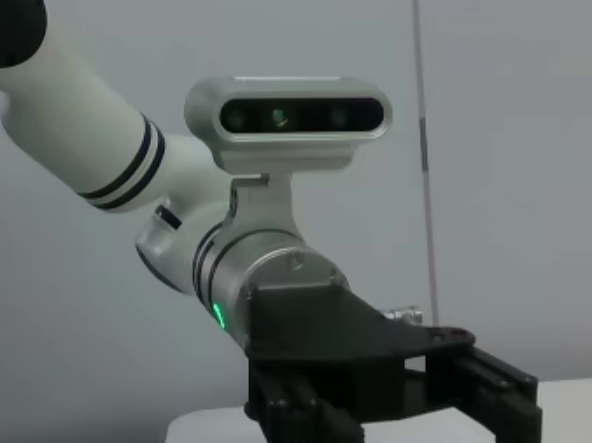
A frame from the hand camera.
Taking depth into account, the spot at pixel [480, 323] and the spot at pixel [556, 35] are 23.0 centimeters apart.
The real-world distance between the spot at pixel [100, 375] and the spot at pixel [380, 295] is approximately 22.7 centimeters.
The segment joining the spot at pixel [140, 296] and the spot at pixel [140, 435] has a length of 11.0 centimeters.
